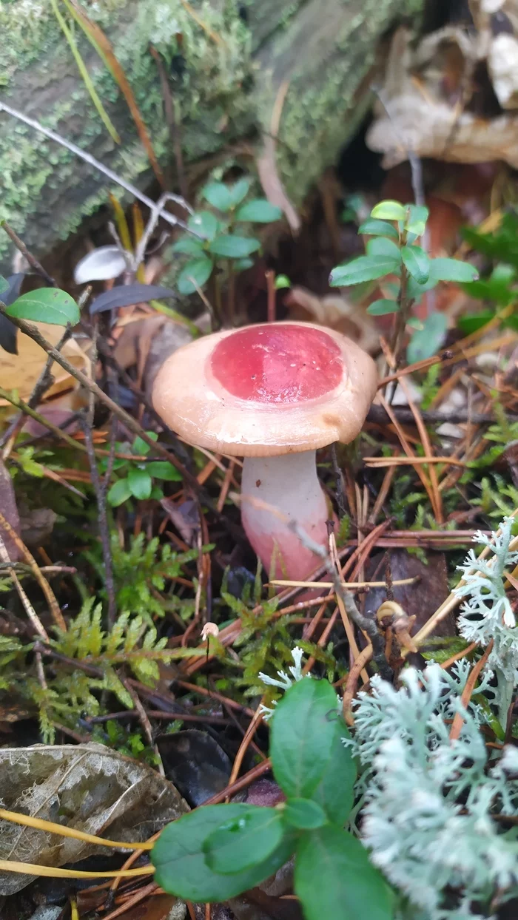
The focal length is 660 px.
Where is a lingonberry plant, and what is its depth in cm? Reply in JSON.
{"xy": [405, 274], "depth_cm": 19.3}
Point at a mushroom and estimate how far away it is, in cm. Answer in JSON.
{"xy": [271, 421], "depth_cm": 15.7}
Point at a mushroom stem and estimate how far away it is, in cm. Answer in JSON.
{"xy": [291, 504], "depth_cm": 19.5}
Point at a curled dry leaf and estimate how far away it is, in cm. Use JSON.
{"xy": [275, 184], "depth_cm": 26.5}
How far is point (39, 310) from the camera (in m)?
0.157
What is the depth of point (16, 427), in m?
0.194
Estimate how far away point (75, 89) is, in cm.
21.1
